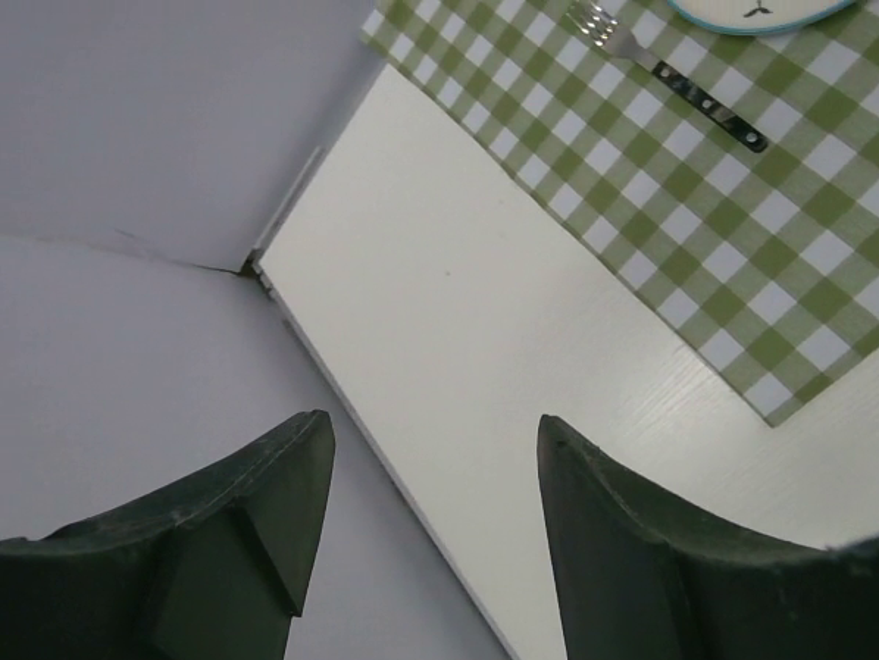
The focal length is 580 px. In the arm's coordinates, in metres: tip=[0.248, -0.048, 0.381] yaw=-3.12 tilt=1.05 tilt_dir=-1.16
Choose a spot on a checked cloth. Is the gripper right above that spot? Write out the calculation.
Checked cloth: at (772, 256)
Where the gripper would land: (707, 396)
Error right in the image ≈ 0.048 m
Error up in the image ≈ 0.108 m
Image right, in the arm's axes = (cos(yaw), sin(yaw)) = (cos(-3.12), sin(-3.12)) = (-1.000, -0.022)
Image up, in the arm's axes = (-sin(yaw), cos(yaw)) = (0.022, -1.000)
Move = error right · image right + error up · image up = 0.048 · (-1.000, -0.022) + 0.108 · (0.022, -1.000) = (-0.046, -0.109) m
Goal = tip + move = (0.248, -0.048) + (-0.046, -0.109) = (0.202, -0.157) m
Length of the move = √((-0.046)² + (-0.109)²) = 0.118 m
Lined up (within 0.02 m)? 0.118 ≥ 0.02, so no
